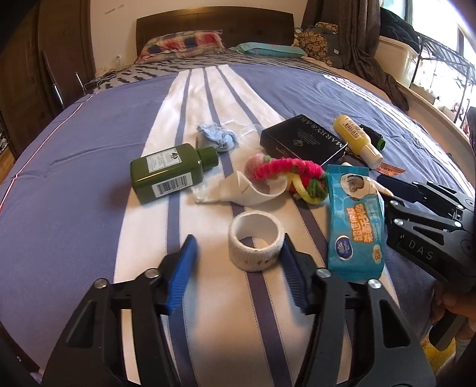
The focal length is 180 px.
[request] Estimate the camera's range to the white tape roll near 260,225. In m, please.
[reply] 0.117m.
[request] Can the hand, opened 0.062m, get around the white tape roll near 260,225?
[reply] Yep.
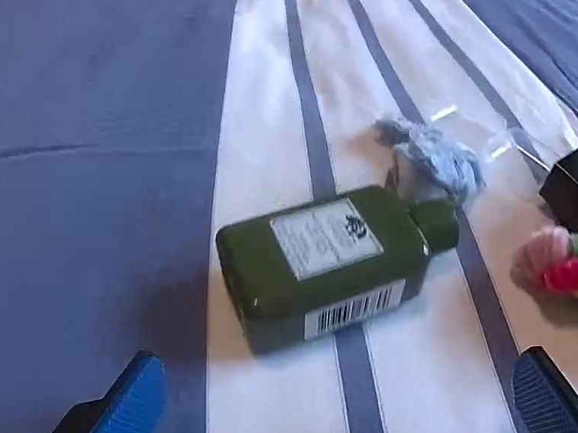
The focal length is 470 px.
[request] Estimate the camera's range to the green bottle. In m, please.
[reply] 0.136m.
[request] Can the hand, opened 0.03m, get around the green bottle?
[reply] Nope.
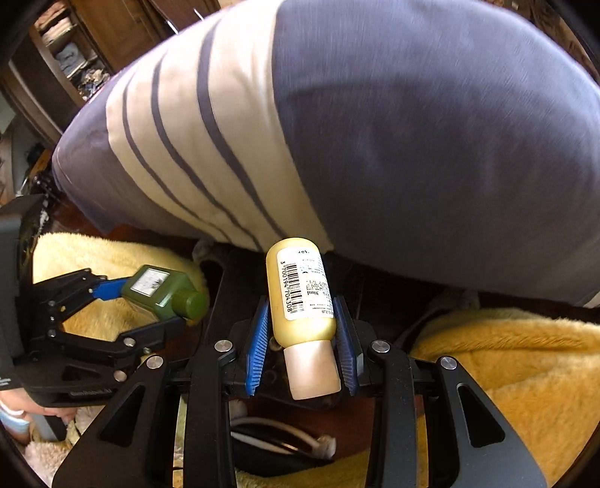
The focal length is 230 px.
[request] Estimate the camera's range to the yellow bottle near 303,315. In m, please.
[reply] 0.097m.
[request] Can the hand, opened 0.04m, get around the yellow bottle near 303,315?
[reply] Yep.
